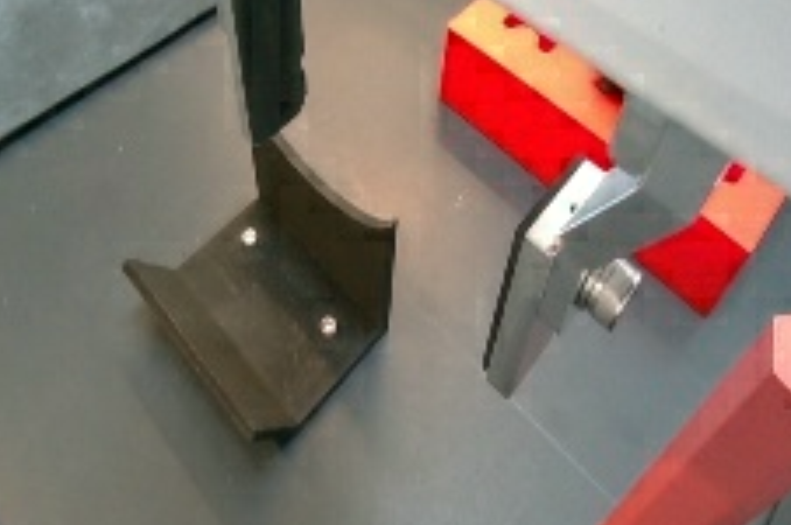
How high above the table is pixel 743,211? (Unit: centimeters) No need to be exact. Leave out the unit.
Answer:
5
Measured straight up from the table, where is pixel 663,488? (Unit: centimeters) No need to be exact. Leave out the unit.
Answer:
8
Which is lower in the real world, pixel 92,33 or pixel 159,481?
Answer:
pixel 159,481
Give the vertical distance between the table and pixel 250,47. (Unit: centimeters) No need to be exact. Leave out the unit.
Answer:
20
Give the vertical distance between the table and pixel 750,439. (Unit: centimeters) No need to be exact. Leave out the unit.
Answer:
13
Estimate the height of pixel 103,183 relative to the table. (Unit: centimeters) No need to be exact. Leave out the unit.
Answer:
0
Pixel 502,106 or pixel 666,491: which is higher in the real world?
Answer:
pixel 666,491
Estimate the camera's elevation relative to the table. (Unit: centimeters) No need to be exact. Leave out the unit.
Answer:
29
